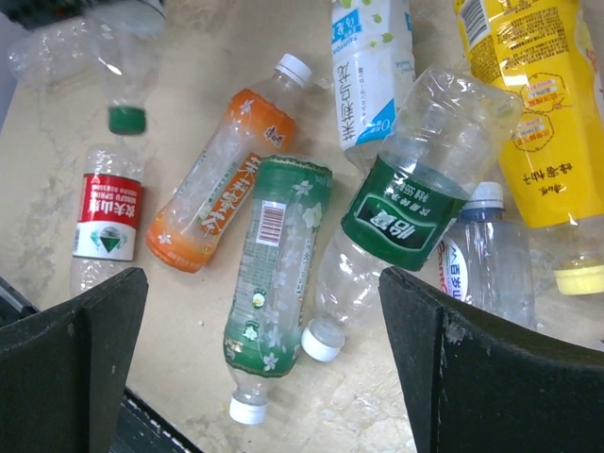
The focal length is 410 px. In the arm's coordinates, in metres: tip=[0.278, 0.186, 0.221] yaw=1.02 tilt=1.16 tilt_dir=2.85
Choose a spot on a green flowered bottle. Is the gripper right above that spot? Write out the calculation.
Green flowered bottle: pixel (293, 181)
Going straight down, the gripper lands at: (396, 293)
Offset right in the picture ≈ -0.058 m
Offset up in the picture ≈ 0.085 m
Picture right, in the arm's axes = (cos(yaw), sin(yaw)) = (cos(1.02), sin(1.02)) = (0.523, 0.852)
Picture up, in the arm's axes = (-sin(yaw), cos(yaw)) = (-0.852, 0.523)
Move = offset right × picture right + offset up × picture up = -0.058 × (0.523, 0.852) + 0.085 × (-0.852, 0.523) = (-0.103, -0.005) m
Goal = tip + move = (0.278, 0.186) + (-0.103, -0.005) = (0.175, 0.181) m
Distance to move = √((-0.103)² + (-0.005)²) = 0.103 m
Lined up (within 0.02 m)? 0.103 ≥ 0.02, so no
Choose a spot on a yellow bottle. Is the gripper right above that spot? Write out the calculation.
Yellow bottle: pixel (527, 35)
Going straight down, the gripper lands at: (396, 293)
Offset right in the picture ≈ 0.104 m
Offset up in the picture ≈ 0.150 m
Picture right, in the arm's axes = (cos(yaw), sin(yaw)) = (cos(1.02), sin(1.02)) = (0.523, 0.852)
Picture up, in the arm's axes = (-sin(yaw), cos(yaw)) = (-0.852, 0.523)
Move = offset right × picture right + offset up × picture up = 0.104 × (0.523, 0.852) + 0.150 × (-0.852, 0.523) = (-0.073, 0.167) m
Goal = tip + move = (0.278, 0.186) + (-0.073, 0.167) = (0.205, 0.353) m
Distance to move = √((-0.073)² + 0.167²) = 0.182 m
Lined up (within 0.02 m)? 0.182 ≥ 0.02, so no
